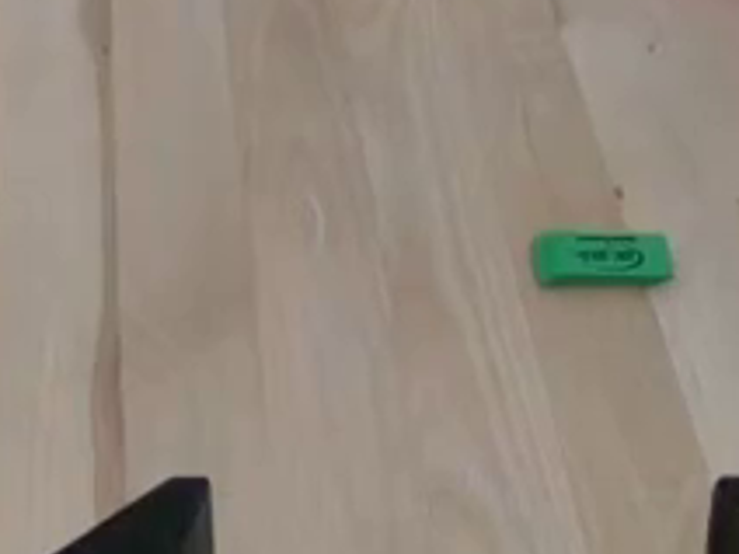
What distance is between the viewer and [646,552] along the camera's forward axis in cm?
34.7

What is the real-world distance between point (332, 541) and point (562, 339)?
11.0cm

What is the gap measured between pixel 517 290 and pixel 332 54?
13.2cm

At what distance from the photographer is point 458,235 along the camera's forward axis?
41.4 centimetres

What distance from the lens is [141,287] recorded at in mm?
387

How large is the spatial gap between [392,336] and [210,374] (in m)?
0.063

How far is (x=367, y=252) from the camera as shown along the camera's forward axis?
405 mm

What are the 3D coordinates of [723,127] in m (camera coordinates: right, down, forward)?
(0.142, -0.060, 0.459)

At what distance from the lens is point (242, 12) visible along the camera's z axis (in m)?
0.473

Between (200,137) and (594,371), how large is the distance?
0.558ft

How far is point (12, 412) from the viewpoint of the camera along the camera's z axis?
1.165ft

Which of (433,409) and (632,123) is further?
(632,123)

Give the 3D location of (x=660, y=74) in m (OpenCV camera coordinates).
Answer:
(0.120, -0.083, 0.473)

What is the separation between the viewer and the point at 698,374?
387 mm

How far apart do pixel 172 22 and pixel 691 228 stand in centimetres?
22.2

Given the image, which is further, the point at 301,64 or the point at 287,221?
the point at 301,64

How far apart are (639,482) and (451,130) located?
6.21 inches

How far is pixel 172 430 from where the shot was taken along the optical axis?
35.7 centimetres

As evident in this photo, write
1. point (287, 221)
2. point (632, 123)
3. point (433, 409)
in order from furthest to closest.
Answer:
point (632, 123) > point (287, 221) > point (433, 409)

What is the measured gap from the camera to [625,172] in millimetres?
440

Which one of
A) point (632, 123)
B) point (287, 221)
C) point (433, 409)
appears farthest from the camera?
point (632, 123)

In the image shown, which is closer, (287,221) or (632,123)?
(287,221)

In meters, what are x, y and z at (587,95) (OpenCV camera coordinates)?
(0.088, -0.073, 0.462)
